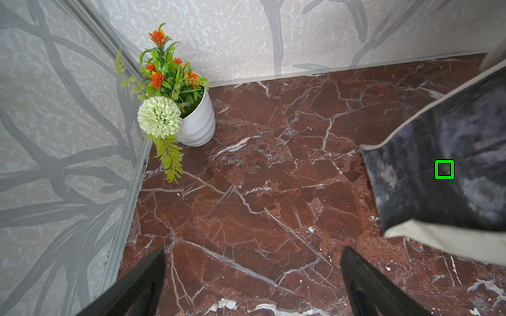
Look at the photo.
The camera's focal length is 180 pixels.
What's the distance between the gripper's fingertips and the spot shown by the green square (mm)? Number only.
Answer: 252
